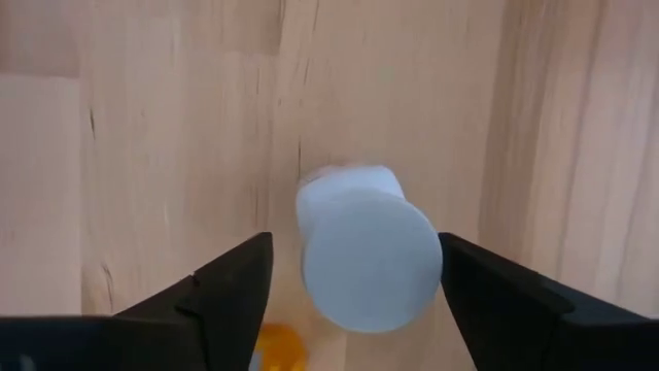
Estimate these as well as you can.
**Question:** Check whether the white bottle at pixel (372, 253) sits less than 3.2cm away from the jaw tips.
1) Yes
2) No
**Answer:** 1

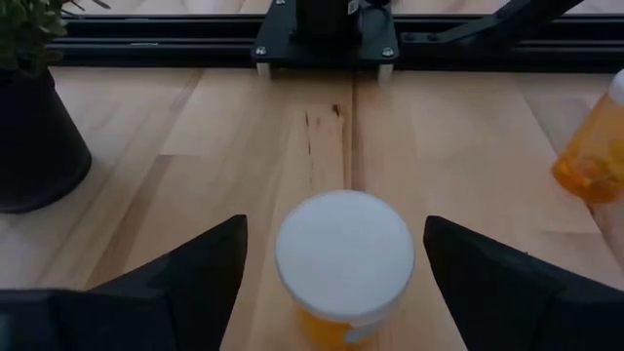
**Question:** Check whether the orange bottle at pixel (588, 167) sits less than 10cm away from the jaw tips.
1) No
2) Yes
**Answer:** 1

